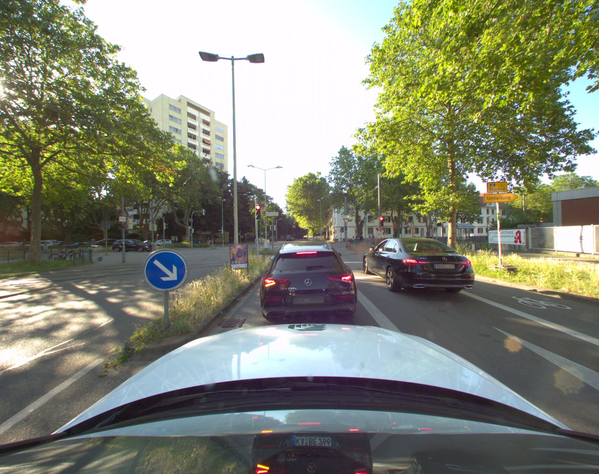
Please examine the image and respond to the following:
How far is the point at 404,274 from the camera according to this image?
5.49 m

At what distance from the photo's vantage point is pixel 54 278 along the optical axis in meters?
10.3

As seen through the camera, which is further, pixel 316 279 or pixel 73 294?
pixel 73 294

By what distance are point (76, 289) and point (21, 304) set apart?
5.74ft

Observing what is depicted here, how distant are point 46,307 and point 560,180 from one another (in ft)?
396

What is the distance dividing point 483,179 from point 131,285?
2245 centimetres

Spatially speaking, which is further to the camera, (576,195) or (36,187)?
(576,195)

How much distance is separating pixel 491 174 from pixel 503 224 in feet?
33.5

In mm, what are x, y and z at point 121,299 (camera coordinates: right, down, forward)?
(-4846, 1670, 6384)

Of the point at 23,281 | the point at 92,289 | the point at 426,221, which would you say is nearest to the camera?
the point at 92,289

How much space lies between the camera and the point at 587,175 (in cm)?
7580

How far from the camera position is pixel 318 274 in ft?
12.0

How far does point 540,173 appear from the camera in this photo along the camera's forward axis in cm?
1488

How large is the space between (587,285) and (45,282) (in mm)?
17809

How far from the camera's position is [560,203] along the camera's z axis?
19.8 m

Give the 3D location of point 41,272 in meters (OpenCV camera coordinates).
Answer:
(-13.24, 1.78, 12.09)

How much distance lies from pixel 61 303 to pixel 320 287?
711 centimetres

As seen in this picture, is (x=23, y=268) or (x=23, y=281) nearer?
(x=23, y=281)

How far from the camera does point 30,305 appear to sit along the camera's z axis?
6.05 metres

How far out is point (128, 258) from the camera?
65.0ft

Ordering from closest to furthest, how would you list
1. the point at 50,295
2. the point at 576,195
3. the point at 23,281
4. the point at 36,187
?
the point at 50,295 → the point at 23,281 → the point at 36,187 → the point at 576,195

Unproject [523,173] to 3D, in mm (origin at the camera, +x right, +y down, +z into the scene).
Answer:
(13671, -3819, 13799)

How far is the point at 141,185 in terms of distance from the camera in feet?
52.8
